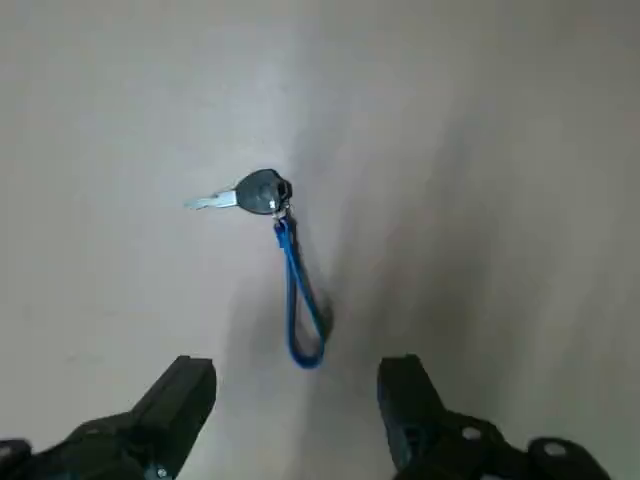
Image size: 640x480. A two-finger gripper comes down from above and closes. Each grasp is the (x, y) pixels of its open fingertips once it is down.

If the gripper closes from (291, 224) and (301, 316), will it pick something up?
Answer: No

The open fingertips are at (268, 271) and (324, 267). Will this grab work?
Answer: Yes

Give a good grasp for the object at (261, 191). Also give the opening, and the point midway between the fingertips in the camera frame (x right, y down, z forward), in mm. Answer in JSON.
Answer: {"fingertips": [[262, 258], [316, 245]], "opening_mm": 34, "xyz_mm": [-21, 5, 240]}

